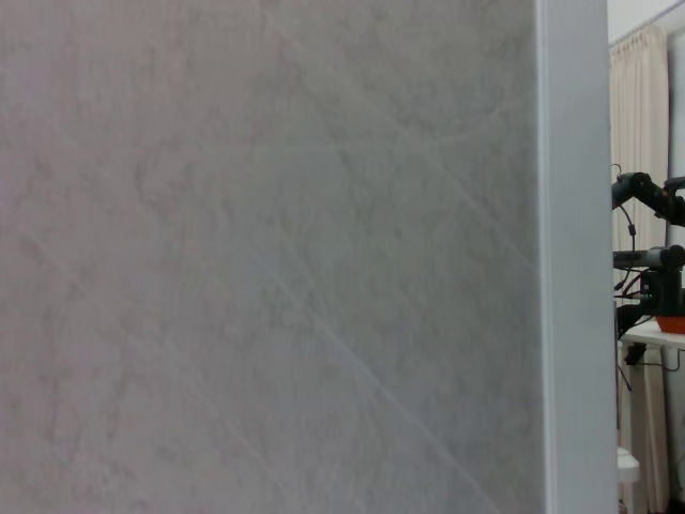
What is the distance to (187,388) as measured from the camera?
0.480 m

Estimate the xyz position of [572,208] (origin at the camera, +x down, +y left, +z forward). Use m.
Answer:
(-0.040, -0.178, 0.520)

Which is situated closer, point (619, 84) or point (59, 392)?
point (59, 392)

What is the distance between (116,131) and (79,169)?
38 millimetres

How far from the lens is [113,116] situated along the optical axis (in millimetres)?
477

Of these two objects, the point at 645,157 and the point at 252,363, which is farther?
the point at 645,157

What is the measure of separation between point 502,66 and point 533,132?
58 mm

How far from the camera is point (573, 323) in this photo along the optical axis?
518mm

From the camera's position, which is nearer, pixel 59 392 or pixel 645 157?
pixel 59 392

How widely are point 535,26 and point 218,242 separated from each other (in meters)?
0.306

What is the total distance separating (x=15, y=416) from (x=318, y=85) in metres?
0.326

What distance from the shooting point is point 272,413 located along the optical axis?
48.9cm

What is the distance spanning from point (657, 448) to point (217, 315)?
2755 millimetres

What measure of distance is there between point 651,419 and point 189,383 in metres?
2.700

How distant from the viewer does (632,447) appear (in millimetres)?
2734

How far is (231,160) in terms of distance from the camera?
488mm

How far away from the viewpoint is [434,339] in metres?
0.509

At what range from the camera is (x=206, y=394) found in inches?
18.97

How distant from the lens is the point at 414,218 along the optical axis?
0.508m

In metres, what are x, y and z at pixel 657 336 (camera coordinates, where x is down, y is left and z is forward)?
(0.259, -1.018, 2.163)

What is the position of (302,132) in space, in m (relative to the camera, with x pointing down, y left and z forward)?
(-0.097, 0.036, 0.497)
